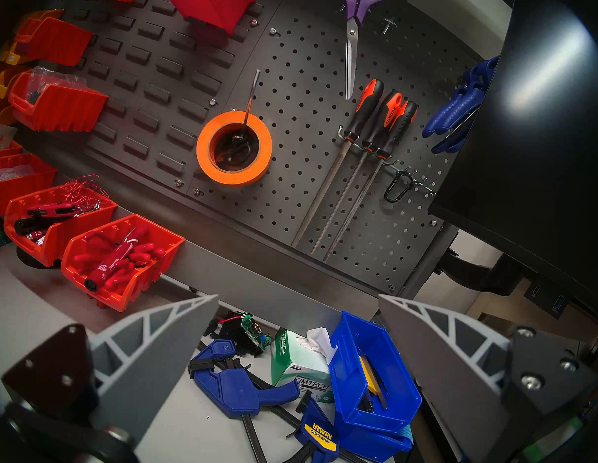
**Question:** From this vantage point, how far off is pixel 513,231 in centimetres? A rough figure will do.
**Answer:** 19

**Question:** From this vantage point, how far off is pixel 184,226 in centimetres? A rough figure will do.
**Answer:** 44

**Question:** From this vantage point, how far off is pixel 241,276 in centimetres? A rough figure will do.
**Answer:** 43

